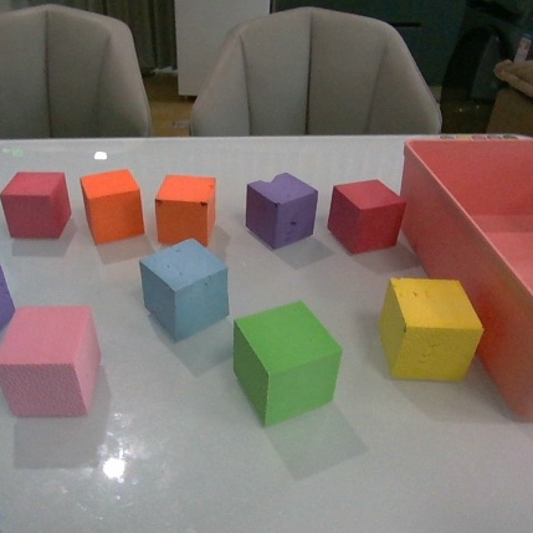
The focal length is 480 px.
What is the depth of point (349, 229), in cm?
54.8
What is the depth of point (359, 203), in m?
0.518
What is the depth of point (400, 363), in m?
0.398
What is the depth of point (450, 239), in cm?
48.0
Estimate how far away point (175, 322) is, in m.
0.449
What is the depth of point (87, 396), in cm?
37.8
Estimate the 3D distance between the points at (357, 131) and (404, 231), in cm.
47.5
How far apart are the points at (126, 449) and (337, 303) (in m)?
0.256
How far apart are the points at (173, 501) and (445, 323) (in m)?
0.244
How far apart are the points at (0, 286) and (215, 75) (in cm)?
67.6
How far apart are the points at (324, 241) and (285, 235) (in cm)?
5.3
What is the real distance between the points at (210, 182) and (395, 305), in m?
0.260
